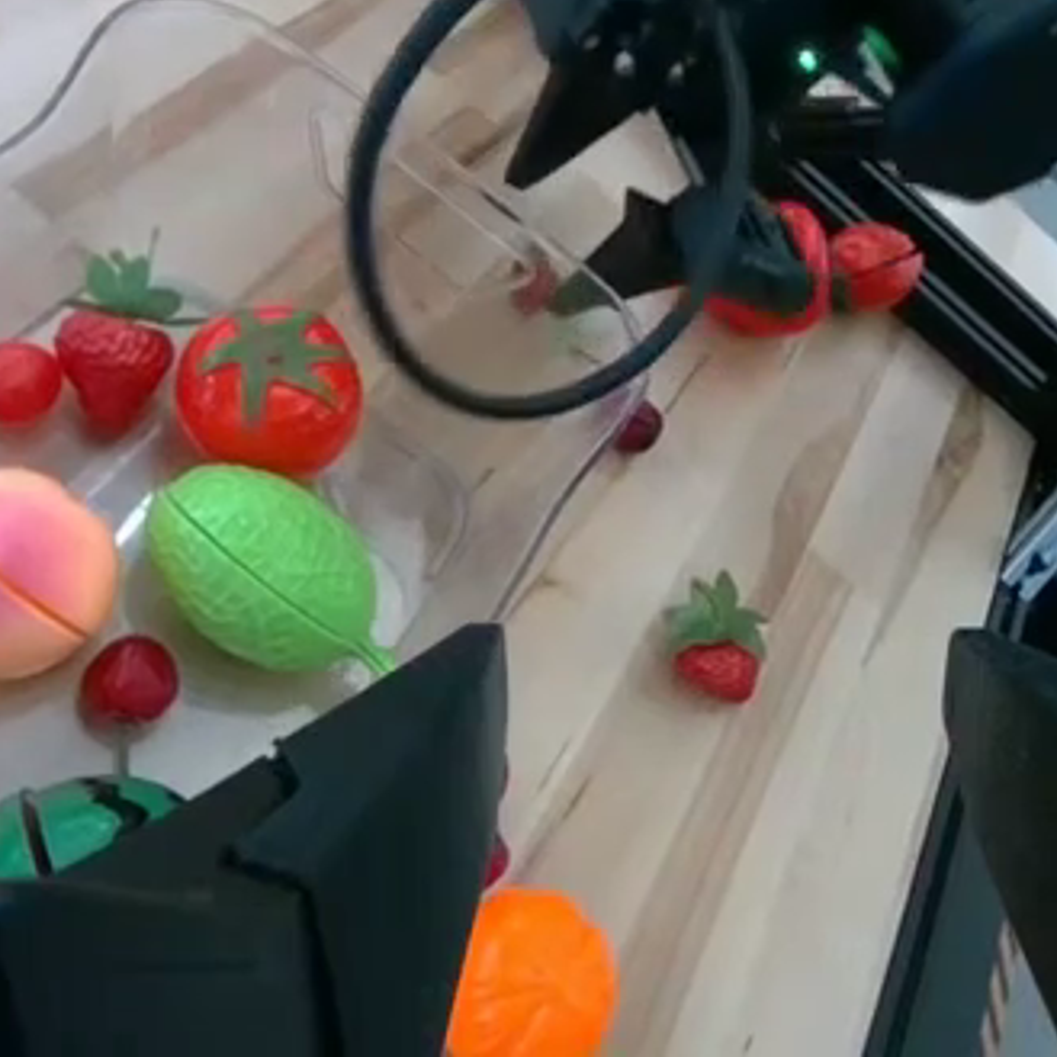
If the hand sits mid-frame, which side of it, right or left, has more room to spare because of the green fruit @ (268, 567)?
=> right
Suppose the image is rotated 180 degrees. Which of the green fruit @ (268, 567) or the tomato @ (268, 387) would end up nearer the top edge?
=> the green fruit
